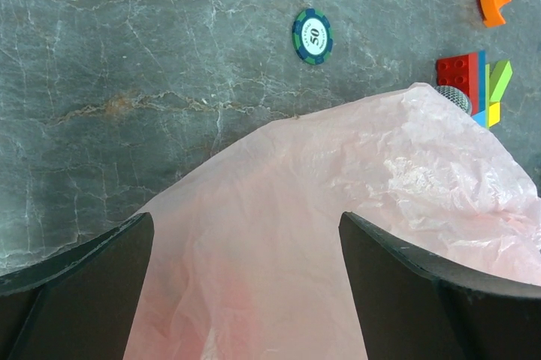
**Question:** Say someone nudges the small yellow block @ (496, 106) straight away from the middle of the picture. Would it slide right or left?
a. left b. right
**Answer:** b

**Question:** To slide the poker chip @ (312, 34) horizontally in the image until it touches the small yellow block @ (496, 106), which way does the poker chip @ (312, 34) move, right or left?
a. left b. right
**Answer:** b

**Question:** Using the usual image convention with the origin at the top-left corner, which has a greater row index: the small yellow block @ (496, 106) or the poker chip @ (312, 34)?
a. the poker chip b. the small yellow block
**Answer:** b

